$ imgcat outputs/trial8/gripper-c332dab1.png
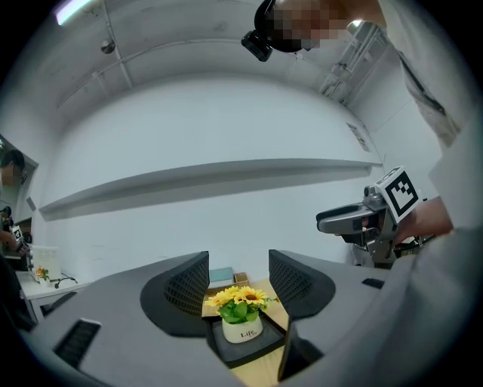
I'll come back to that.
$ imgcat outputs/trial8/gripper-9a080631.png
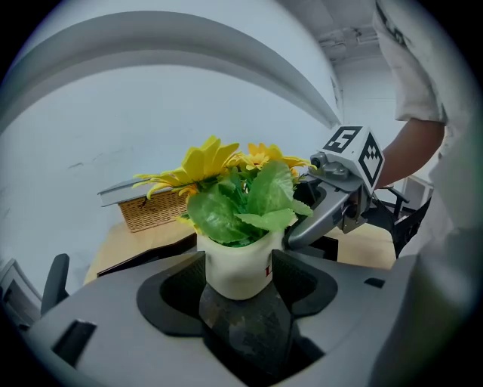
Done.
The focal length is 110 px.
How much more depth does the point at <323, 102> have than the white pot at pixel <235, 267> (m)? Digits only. 0.743
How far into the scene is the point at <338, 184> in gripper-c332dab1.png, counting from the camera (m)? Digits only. 0.918
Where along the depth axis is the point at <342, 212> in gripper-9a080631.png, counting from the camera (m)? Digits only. 0.101
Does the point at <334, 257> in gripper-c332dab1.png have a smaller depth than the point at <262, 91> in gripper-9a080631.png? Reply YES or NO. NO
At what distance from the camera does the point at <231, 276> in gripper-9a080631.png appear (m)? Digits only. 0.086
